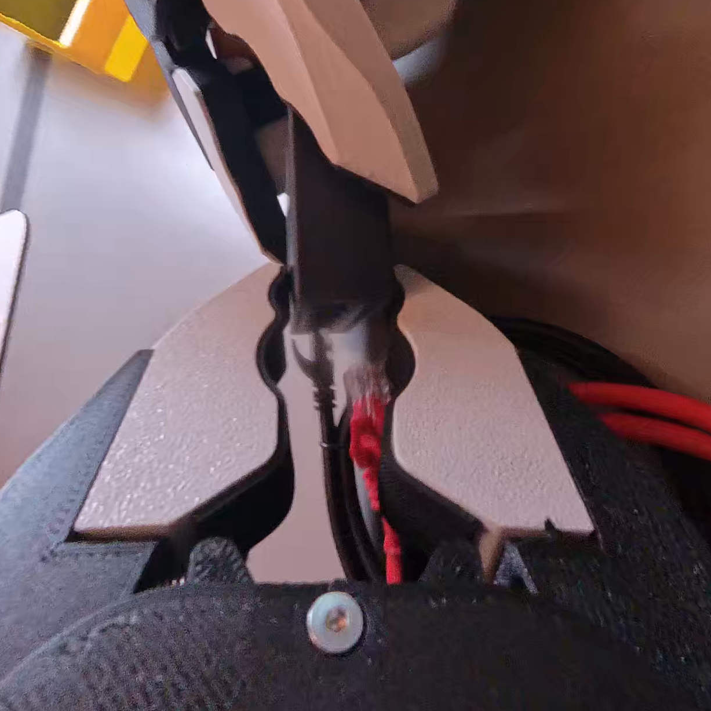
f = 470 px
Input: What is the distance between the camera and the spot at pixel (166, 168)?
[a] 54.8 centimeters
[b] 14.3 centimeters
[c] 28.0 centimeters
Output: c
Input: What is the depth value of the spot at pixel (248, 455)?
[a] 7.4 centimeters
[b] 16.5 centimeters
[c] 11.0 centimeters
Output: a
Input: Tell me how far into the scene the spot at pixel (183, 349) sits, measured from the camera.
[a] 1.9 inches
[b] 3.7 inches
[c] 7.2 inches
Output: b
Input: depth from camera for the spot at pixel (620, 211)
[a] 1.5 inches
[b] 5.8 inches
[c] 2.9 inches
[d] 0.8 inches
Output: b
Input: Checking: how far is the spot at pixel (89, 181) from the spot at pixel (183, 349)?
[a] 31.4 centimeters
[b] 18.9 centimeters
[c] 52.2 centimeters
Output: a
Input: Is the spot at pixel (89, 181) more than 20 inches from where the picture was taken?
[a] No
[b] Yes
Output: a
